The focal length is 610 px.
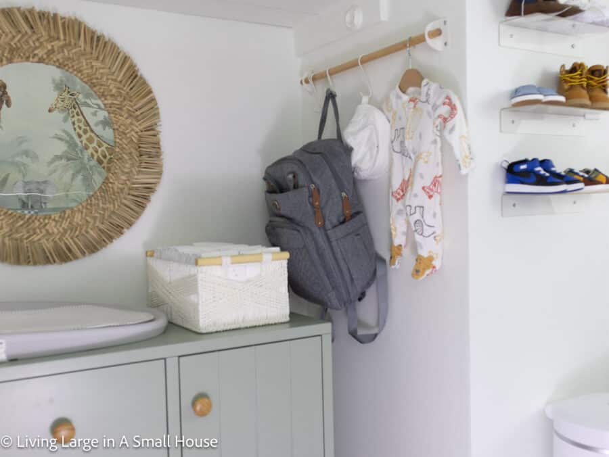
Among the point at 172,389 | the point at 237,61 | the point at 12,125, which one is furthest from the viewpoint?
the point at 237,61

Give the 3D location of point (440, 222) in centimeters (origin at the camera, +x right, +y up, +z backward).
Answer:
(37, 2, -167)

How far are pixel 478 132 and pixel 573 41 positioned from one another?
48 centimetres

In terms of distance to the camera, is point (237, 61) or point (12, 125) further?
point (237, 61)

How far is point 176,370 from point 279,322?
337 mm

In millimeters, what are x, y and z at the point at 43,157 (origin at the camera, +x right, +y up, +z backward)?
(-803, 218, -1876)

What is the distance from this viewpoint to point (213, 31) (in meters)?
2.16

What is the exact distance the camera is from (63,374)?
1.39 metres

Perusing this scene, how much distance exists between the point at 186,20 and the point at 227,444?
55.2 inches

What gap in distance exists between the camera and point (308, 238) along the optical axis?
1807 millimetres

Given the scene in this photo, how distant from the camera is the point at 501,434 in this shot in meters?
1.69

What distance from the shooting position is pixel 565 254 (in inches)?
70.2

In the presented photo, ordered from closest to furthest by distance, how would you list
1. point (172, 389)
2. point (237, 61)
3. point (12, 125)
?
point (172, 389), point (12, 125), point (237, 61)

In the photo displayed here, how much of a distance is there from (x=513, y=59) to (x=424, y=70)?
242 mm

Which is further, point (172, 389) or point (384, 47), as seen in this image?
point (384, 47)

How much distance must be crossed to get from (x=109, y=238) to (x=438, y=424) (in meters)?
1.17

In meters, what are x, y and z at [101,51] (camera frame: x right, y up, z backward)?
(-0.65, 0.56, -1.95)

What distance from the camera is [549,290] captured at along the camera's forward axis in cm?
175

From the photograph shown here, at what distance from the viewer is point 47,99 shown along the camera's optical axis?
6.19 feet

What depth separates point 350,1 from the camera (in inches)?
78.6

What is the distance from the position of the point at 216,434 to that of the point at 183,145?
1.00m

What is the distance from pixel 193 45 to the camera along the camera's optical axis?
2.12m

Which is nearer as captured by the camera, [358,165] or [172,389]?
[172,389]
